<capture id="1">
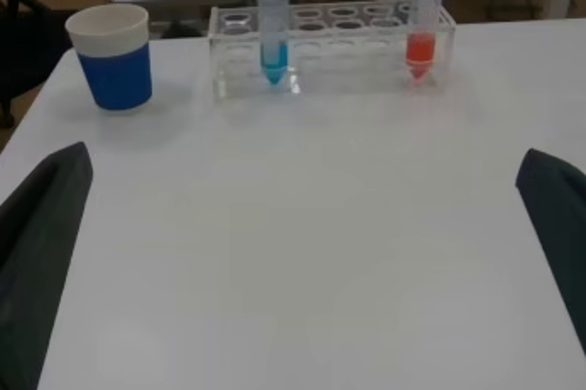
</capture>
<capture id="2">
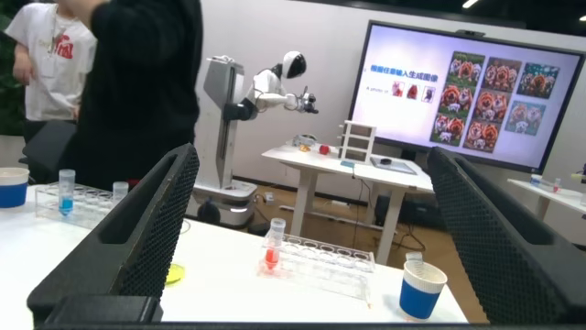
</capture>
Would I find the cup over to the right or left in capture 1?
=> left
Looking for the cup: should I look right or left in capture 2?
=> right
